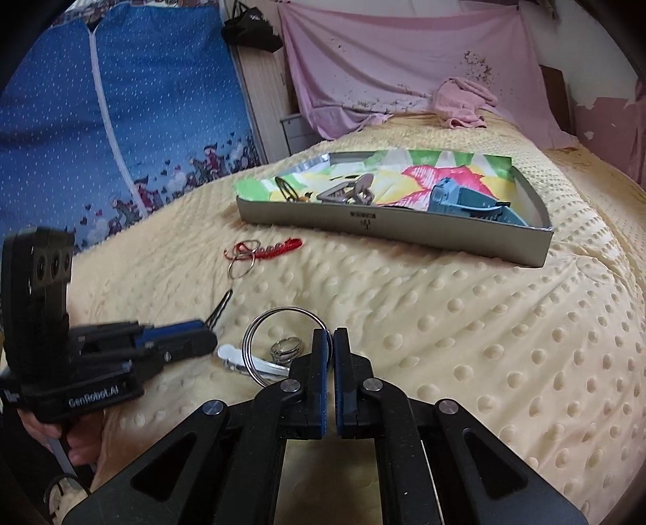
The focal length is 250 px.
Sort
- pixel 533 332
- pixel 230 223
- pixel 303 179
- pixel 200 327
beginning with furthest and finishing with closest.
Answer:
pixel 303 179
pixel 230 223
pixel 200 327
pixel 533 332

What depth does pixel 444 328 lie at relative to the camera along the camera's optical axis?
12.5 cm

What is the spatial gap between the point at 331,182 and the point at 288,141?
129.9 cm

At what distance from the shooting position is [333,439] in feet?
0.30

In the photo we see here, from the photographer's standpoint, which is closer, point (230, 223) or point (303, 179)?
point (230, 223)

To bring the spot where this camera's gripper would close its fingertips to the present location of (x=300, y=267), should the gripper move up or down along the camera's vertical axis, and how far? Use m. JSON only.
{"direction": "up", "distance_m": 0.041}

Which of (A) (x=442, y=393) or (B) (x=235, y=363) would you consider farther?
(B) (x=235, y=363)

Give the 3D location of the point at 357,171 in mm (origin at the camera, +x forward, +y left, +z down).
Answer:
(403, -56, -174)

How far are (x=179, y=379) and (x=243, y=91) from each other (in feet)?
4.74

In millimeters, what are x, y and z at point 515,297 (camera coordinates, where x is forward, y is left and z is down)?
(125, -124, 16)

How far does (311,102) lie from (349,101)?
26.1 cm

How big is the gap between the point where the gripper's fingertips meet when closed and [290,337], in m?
0.03

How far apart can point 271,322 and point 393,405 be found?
0.373ft

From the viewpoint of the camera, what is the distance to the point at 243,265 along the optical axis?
0.22m

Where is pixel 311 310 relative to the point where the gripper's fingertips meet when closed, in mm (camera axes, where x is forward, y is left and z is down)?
(34, 10, -12)

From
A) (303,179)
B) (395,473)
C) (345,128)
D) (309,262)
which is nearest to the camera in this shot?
(395,473)

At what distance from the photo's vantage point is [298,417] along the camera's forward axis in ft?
0.23

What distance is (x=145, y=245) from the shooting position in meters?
0.31

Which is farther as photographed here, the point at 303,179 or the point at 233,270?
the point at 303,179

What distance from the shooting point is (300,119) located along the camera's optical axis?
51.87 inches

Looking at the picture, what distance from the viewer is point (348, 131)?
1201 mm

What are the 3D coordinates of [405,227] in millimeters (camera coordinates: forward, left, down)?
(193, -66, -36)

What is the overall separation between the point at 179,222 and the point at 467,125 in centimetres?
104.5

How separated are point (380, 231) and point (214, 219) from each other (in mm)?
244

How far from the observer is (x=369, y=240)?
21.4 cm

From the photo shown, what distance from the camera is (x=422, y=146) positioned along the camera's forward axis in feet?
1.81

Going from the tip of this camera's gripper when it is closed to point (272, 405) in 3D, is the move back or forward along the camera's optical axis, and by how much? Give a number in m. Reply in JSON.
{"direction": "back", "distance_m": 0.060}
